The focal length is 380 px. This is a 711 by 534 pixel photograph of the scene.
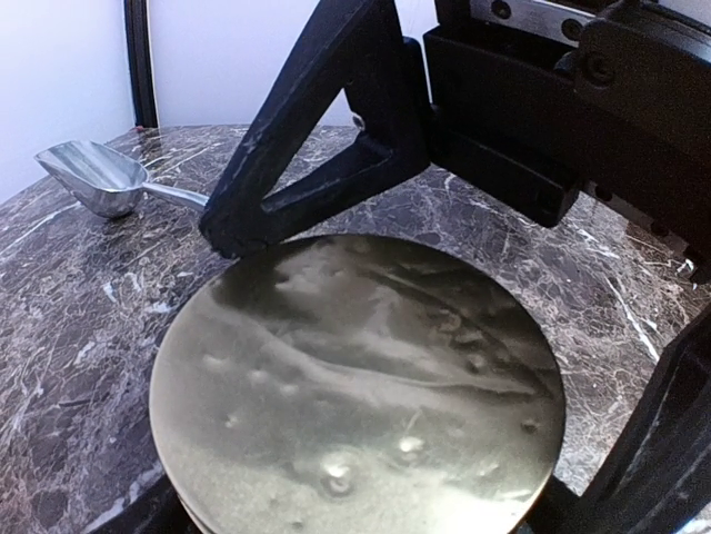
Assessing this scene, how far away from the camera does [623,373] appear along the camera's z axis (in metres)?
0.147

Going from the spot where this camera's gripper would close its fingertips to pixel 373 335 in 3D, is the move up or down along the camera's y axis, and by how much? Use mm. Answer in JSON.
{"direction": "up", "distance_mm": 40}

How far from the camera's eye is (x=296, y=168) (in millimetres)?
352

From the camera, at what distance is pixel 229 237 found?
0.284 ft

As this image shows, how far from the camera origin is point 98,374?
5.65 inches

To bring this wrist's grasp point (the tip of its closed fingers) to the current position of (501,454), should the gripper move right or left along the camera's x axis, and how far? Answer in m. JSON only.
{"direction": "right", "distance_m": 0.023}

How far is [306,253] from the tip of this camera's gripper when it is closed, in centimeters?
5.9

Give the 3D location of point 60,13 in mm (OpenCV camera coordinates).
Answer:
(-405, -359, 348)

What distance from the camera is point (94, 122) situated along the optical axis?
1.594ft

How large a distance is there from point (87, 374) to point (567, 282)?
26.6cm

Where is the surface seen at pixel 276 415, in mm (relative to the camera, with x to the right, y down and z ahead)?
(-12, 25, 61)

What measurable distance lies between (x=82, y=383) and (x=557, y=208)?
0.638ft

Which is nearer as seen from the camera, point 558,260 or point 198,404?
point 198,404

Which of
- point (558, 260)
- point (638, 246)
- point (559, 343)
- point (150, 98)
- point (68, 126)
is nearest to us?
point (559, 343)

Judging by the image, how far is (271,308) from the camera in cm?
8.1

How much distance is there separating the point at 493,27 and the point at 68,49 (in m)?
0.594

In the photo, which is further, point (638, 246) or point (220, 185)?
point (638, 246)

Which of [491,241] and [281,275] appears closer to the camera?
[281,275]

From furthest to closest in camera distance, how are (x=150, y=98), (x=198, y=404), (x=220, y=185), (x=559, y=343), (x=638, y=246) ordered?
(x=150, y=98) → (x=638, y=246) → (x=559, y=343) → (x=220, y=185) → (x=198, y=404)

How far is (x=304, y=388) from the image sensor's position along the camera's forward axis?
0.066 m

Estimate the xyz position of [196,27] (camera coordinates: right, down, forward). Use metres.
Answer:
(-0.249, -0.397, 0.510)

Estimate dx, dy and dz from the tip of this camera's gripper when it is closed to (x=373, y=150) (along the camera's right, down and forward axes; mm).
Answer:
(6, -91, 23)

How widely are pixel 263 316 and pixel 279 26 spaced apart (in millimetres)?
567

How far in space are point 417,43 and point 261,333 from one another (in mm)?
88

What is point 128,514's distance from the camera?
61 millimetres

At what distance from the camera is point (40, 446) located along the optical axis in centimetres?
10.8

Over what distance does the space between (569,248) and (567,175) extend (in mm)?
183
